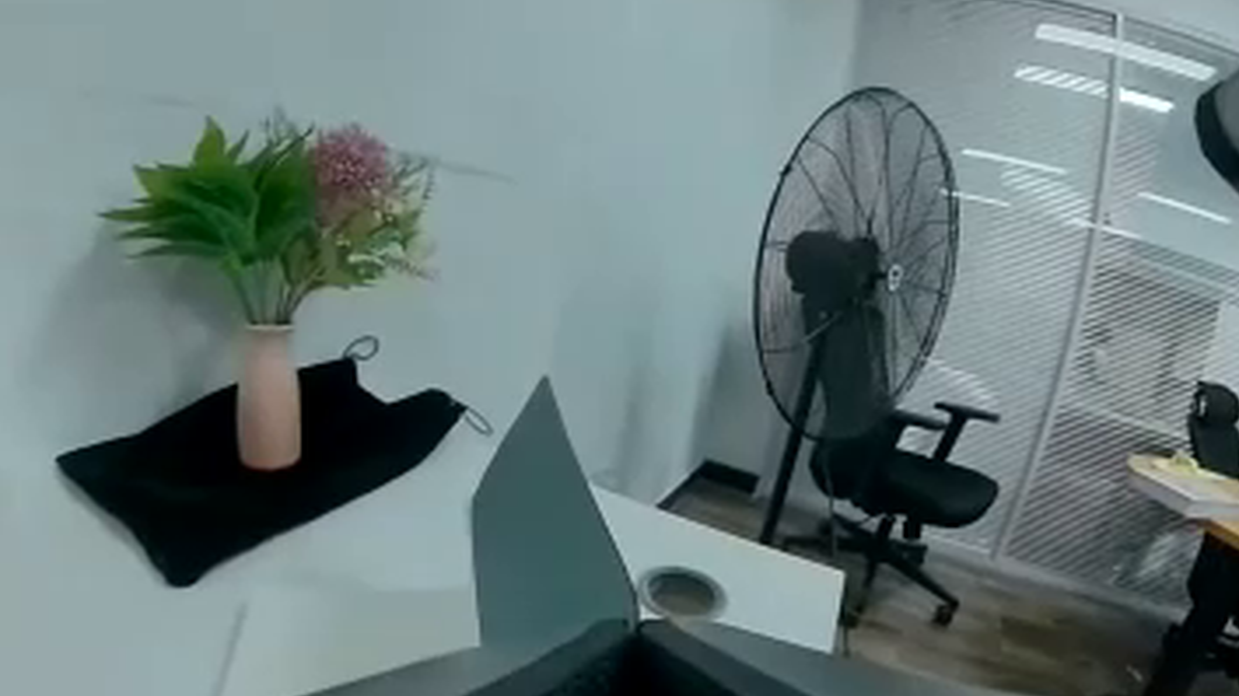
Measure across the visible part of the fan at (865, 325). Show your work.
True size ≈ 40.0 cm
Edges: (754, 301), (932, 340)
Size in the image = √((932 - 754)² + (340 - 301)²) = 182 px
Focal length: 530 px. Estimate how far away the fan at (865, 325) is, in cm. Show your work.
Distance from the camera = focal length × true size / size in the image = 530 × 40.0 / 182 = 116.5 cm
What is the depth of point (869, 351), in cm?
110.8
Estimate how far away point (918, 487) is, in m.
1.403
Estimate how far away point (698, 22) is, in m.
1.232
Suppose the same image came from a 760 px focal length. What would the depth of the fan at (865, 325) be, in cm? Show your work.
Distance from the camera = focal length × true size / size in the image = 760 × 40.0 / 182 = 167.0 cm
